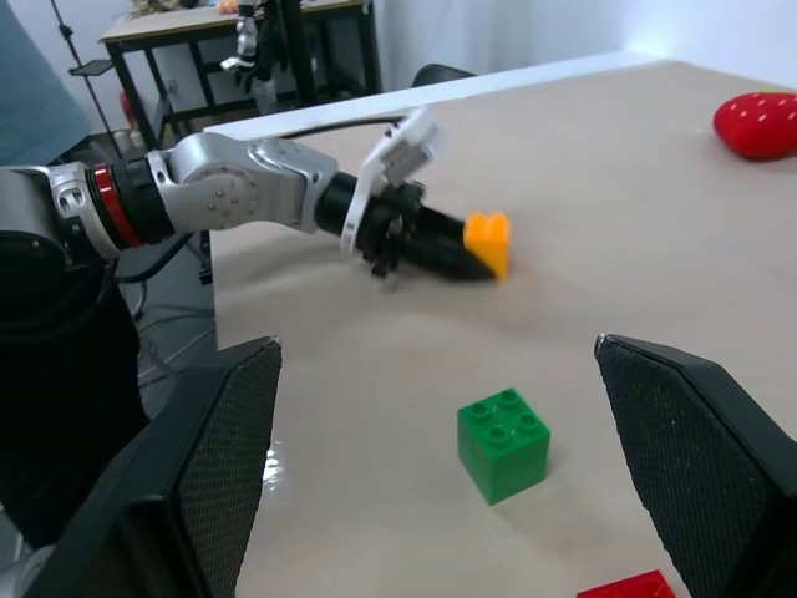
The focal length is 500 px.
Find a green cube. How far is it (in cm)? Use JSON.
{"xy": [504, 441], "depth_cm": 20.4}
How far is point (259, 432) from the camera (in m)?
0.086
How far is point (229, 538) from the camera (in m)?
0.071
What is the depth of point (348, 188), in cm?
35.6
